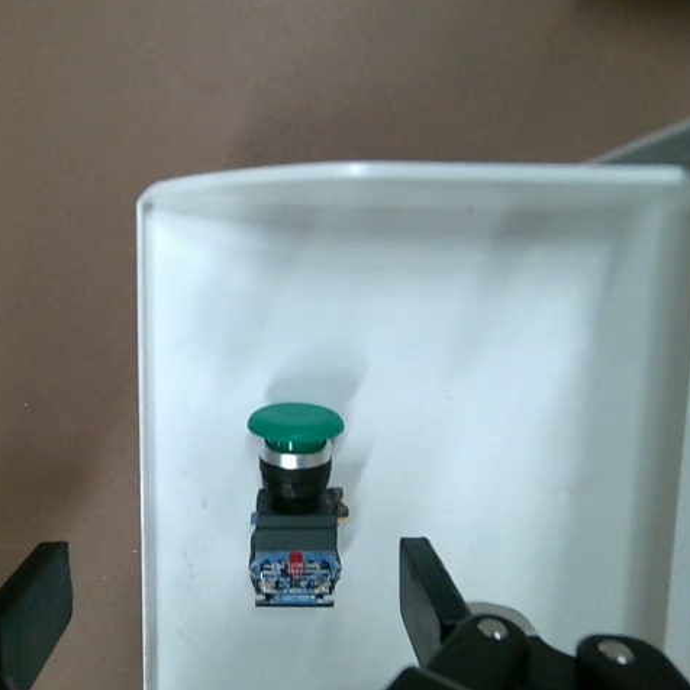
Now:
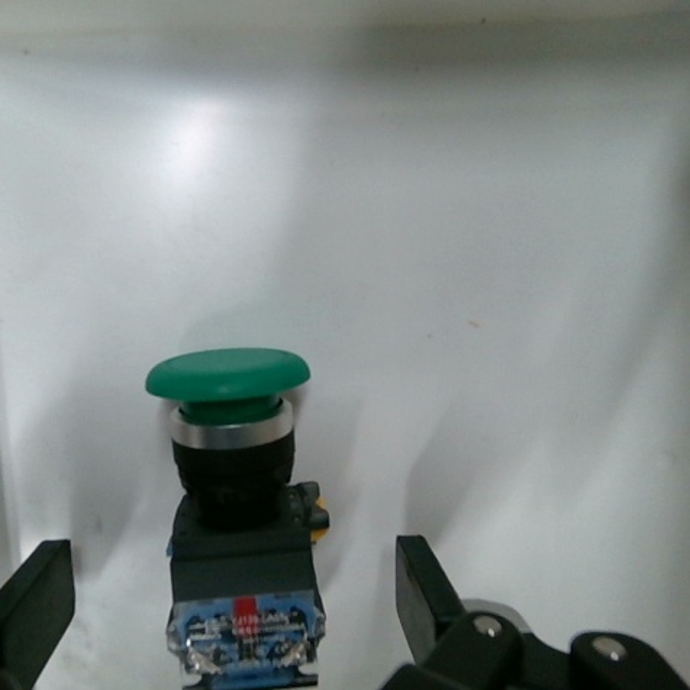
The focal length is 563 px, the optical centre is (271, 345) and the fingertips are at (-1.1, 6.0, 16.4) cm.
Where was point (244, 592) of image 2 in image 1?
[296, 549]
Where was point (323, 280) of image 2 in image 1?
[356, 364]
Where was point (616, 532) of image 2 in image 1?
[530, 534]
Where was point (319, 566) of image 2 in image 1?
[340, 537]
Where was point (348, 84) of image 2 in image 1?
[384, 244]
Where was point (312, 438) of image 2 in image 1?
[341, 460]
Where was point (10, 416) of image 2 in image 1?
[157, 433]
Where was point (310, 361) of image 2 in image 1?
[345, 418]
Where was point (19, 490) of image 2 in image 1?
[159, 478]
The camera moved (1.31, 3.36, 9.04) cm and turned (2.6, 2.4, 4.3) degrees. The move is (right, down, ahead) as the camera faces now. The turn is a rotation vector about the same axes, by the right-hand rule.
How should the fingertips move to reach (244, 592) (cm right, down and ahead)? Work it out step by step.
Match in image 1: (296, 549)
Lens distortion: small
Corrected for the turn = (296, 549) rotated by (-2.6, -2.4, -4.3) degrees = (289, 576)
Parallax in x = 289 - 244 = 45 px
Pixels from centre = 289 - 271 = 18 px
Depth = (focal length * move right - pixels from centre * move ahead) / parallax = (563 * 1.31 - 18 * 9.04) / 45 = (737.53 - 162.72) / 45 = 574.81 / 45 = 12.8 cm
Right of the camera = (x - centre x) * depth / focal length = (244 - 271) * 12.8 / 563 = -0.6 cm
Down from the camera = (y - centre y) * depth / focal length = (592 - 345) * 12.8 / 563 = 5.6 cm
Offset = (right, down, depth) - fingertips = (-0.6, 5.6, 12.8) - (-1.1, 6.0, 16.4) = (0.5, -0.4, -3.6) cm
Between the fingers? maybe
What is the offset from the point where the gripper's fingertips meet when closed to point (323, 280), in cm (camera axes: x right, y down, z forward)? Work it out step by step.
Match in image 1: (356, 364)
Lens distortion: small
Corrected for the turn = (356, 364) rotated by (-2.6, -2.4, -4.3) degrees = (334, 384)
Parallax in y = 384 - 280 = 104 px
Pixels from centre = 384 - 345 = 39 px
Depth = (focal length * move down - pixels from centre * move ahead) / parallax = (563 * 3.36 - 39 * 9.04) / 104 = (1891.68 - 352.56) / 104 = 1539.12 / 104 = 14.8 cm
Right of the camera = (x - centre x) * depth / focal length = (323 - 271) * 14.8 / 563 = 1.4 cm
Down from the camera = (y - centre y) * depth / focal length = (280 - 345) * 14.8 / 563 = -1.7 cm
Offset = (right, down, depth) - fingertips = (1.4, -1.7, 14.8) - (-1.1, 6.0, 16.4) = (2.5, -7.7, -1.6) cm
Between the fingers? no
